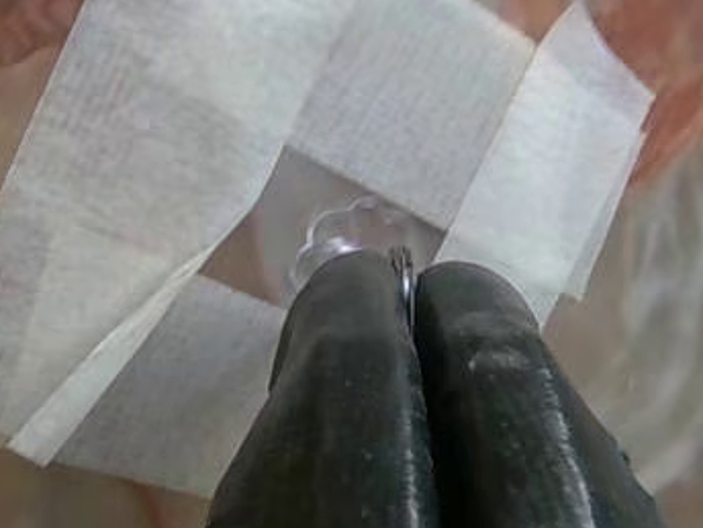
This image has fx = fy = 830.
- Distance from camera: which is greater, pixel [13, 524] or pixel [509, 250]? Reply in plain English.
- Pixel [509, 250], I'd say.
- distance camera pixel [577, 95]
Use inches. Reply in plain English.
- 5.8 inches or so.
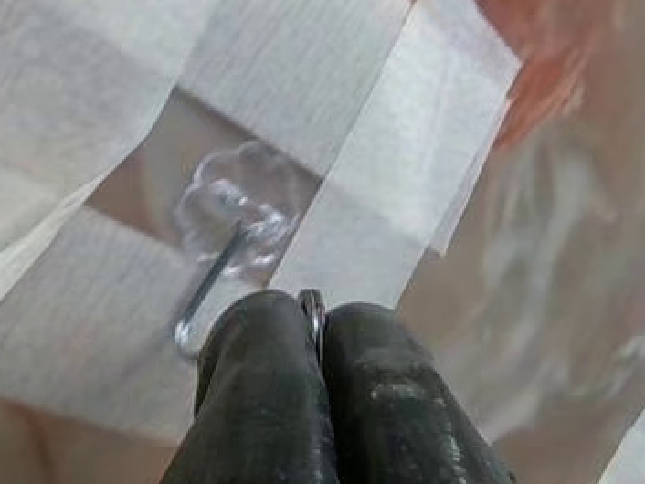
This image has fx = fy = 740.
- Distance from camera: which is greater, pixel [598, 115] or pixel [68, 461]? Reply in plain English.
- Pixel [598, 115], I'd say.
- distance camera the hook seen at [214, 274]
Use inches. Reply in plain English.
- 5.0 inches or so.
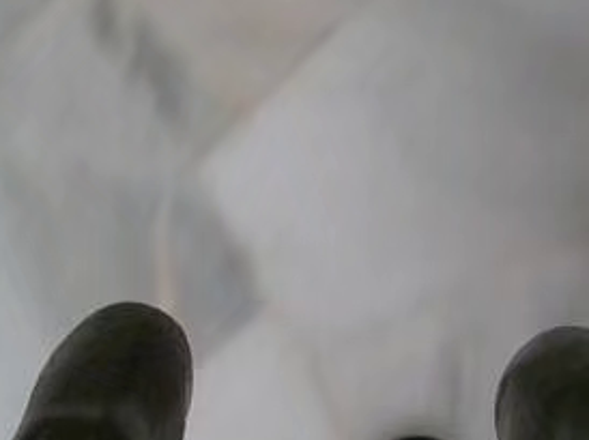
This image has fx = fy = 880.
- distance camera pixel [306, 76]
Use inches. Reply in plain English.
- 27.9 inches or so.
